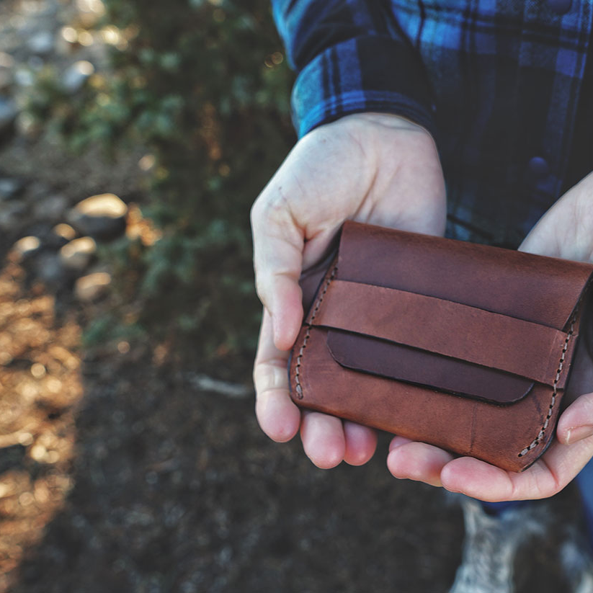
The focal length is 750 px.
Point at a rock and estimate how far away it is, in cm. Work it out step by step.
Location: (99, 216)
Opposite edges: (67, 217), (127, 212)
Apparent size = √((127 − 67)² + (217 − 212)²) = 60 px
True size ≈ 5.5 cm
Depth = focal length × true size / apparent size = 750 × 5.5 / 60 = 68.8 cm
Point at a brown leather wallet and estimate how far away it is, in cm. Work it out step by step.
Location: (443, 341)
Opposite edges: (304, 323), (571, 357)
Apparent size = √((571 − 304)² + (357 − 323)²) = 269 px
True size ≈ 10.6 cm
Depth = focal length × true size / apparent size = 750 × 10.6 / 269 = 29.6 cm
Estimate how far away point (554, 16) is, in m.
0.277
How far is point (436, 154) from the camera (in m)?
0.349
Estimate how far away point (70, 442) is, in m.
0.516
